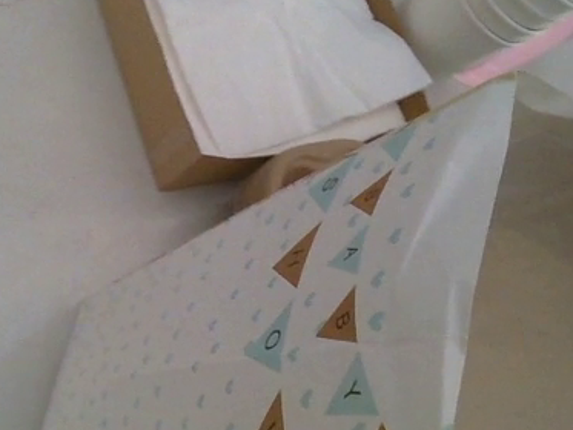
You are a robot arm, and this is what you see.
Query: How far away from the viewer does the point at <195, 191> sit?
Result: Along the camera's viewing axis, the point at <195, 191> is 0.390 m out.
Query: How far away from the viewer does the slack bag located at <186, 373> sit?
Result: Along the camera's viewing axis, the slack bag located at <186, 373> is 0.166 m out.
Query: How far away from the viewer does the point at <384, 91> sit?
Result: Along the camera's viewing axis, the point at <384, 91> is 0.447 m out.
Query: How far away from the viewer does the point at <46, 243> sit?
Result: Along the camera's viewing axis, the point at <46, 243> is 0.323 m out.
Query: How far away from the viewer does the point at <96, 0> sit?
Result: Along the camera's viewing axis, the point at <96, 0> is 0.391 m out.
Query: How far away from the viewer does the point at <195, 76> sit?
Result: Along the camera's viewing axis, the point at <195, 76> is 0.364 m out.
